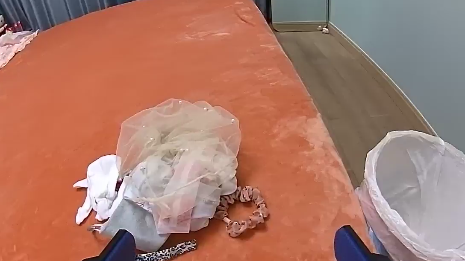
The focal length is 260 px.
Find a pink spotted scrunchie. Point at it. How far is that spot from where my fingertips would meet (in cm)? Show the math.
Where the fingertips would meet: at (232, 223), depth: about 13.1 cm
Pink spotted scrunchie: at (247, 194), depth: about 35.7 cm
Ahead = object depth - fingertip depth = 35.7 - 13.1 = 22.6 cm
Right of the fingertips: about 2.0 cm
Down from the fingertips: about 1.9 cm
Distance = sqrt(ahead^2 + right^2 + down^2) = sqrt(22.6^2 + 2.0^2 + 1.9^2) = 22.8 cm
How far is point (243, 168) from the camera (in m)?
0.40
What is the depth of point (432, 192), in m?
0.41
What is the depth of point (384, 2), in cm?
112.9
